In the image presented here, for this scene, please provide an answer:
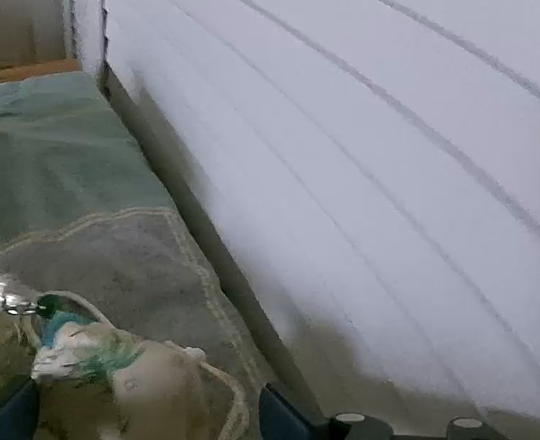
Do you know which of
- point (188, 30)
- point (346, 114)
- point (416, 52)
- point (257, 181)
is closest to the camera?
point (416, 52)

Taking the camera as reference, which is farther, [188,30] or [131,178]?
[131,178]

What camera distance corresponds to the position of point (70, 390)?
128 millimetres

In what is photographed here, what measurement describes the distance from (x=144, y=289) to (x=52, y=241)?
0.174 feet

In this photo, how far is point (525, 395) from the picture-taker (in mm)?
112

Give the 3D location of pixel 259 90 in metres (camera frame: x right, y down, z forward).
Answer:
(-0.003, -0.051, 0.209)

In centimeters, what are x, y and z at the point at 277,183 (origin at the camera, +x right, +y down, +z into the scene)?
(0.3, -1.4, 21.1)

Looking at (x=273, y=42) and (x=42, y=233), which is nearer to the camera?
(x=273, y=42)

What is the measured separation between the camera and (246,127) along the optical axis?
0.738 feet

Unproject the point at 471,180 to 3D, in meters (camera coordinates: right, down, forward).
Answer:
(0.048, -0.010, 0.121)

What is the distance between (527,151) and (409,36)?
4.4cm

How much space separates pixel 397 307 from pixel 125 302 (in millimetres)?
113

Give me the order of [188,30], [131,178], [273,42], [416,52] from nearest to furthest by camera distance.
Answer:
[416,52] < [273,42] < [188,30] < [131,178]

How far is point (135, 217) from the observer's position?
25.6 cm

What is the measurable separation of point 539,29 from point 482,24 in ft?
0.05

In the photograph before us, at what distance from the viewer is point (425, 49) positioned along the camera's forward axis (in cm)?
12.5

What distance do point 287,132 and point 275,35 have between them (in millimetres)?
36

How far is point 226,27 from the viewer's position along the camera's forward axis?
8.74 inches

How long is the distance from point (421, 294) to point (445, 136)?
1.73 inches

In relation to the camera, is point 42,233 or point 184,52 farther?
point 184,52

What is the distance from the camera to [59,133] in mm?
312

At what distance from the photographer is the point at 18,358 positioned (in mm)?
151

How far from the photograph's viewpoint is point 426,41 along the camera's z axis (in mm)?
124
